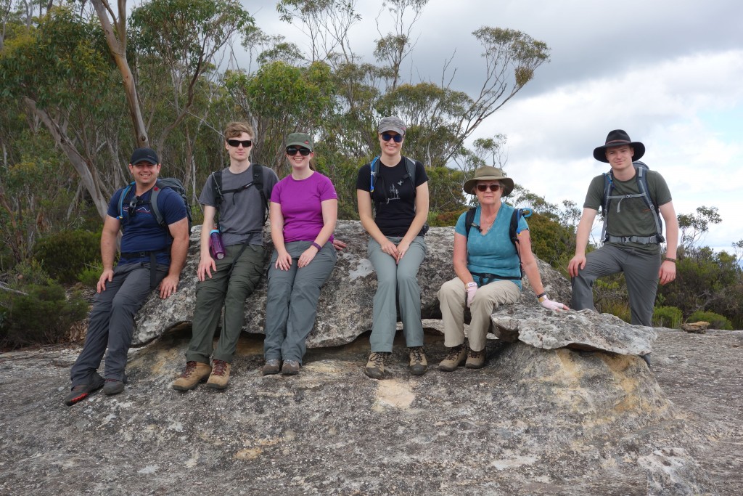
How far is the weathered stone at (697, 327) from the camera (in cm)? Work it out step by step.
Opposite edges: (681, 327), (708, 327)
Real size ≈ 37.1 cm
Size in pixels = 708 - 681 = 27 px
Focal length ≈ 580 px
Distance from the camera = focal length · real size / size in pixels = 580 · 37.1 / 27 = 797.0 cm
